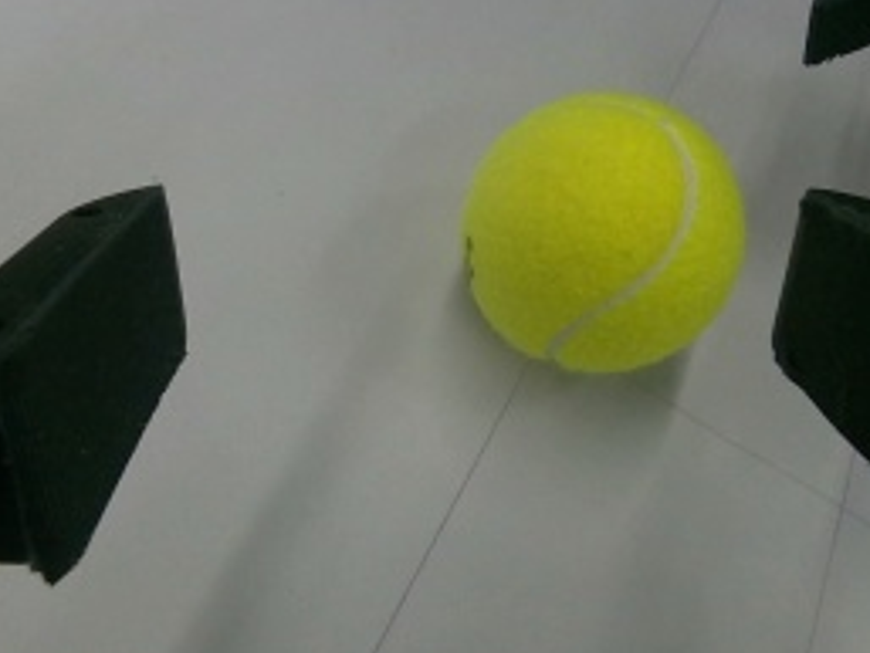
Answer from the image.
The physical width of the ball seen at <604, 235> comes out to 6.1 centimeters.
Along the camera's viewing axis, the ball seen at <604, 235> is 14.8 centimeters out.
